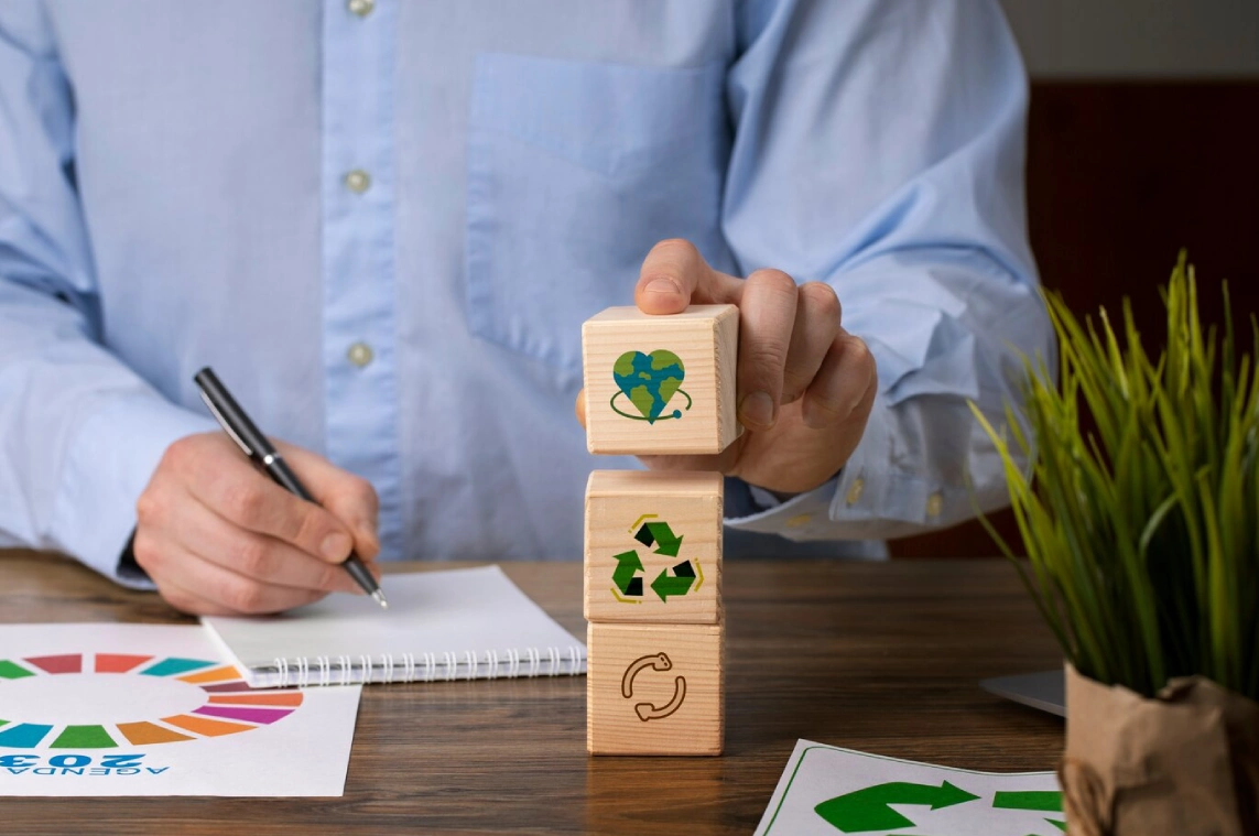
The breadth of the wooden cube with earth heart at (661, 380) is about 4.9 cm.
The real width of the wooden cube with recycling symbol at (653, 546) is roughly 4.7 cm.
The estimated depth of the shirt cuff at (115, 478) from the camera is 83.1 cm.
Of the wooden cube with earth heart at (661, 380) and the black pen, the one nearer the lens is the wooden cube with earth heart.
